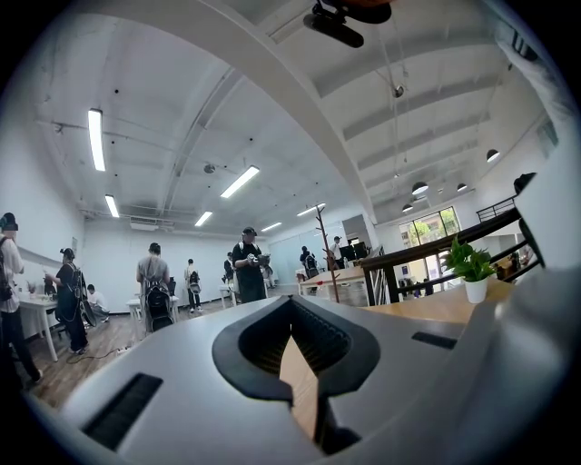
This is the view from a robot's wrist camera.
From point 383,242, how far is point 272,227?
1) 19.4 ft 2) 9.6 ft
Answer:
1
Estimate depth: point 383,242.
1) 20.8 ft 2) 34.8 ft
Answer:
1
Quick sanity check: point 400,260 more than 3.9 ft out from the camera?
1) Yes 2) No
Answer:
2
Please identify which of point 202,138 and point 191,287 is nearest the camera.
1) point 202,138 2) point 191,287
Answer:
1
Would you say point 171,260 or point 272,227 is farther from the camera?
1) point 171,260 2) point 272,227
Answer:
2
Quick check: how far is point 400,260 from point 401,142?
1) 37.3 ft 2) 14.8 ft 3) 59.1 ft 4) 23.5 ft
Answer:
2
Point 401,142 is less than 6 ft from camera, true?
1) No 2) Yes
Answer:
1
